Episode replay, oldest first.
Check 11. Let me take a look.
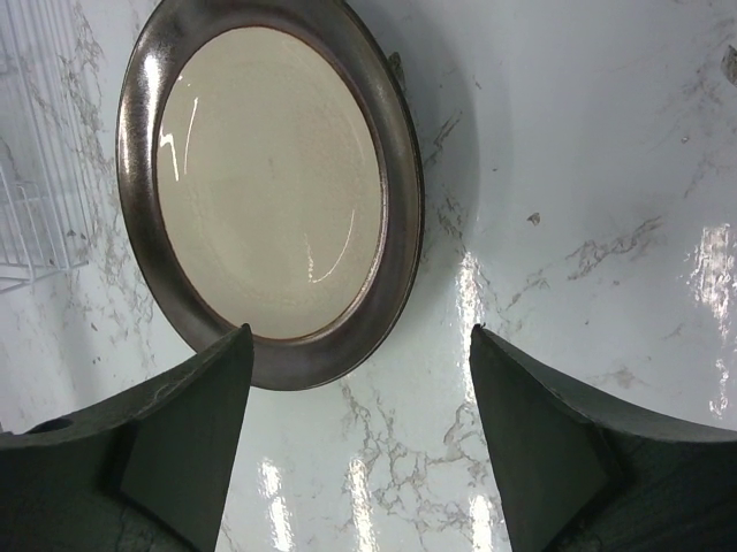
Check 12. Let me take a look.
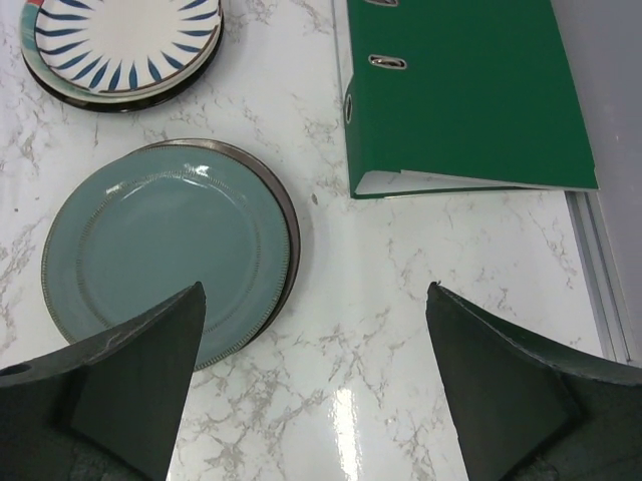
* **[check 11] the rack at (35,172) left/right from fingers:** 31.4 cm left
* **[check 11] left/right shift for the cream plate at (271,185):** 5.1 cm left
